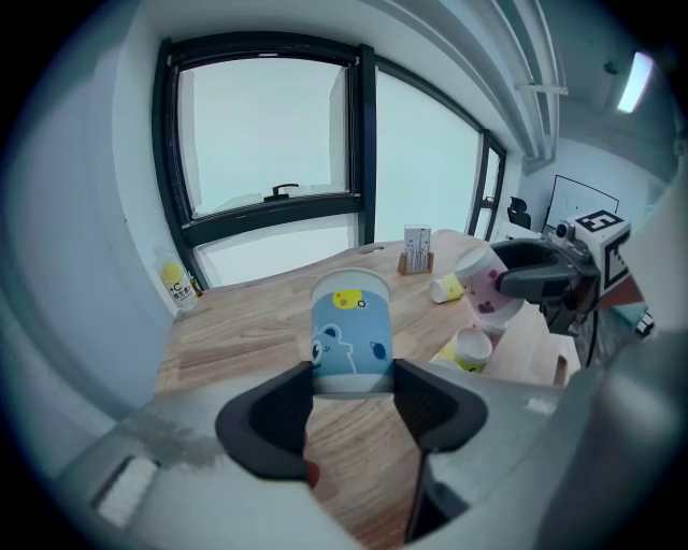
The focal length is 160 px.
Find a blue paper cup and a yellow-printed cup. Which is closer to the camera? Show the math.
Blue paper cup: pixel (352, 356), depth ≈ 8.5 cm
Yellow-printed cup: pixel (445, 289), depth ≈ 32.8 cm
Depths: 8.5 < 32.8
Closer: blue paper cup
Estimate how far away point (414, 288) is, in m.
0.415
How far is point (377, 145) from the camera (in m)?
0.752
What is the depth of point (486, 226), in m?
2.018
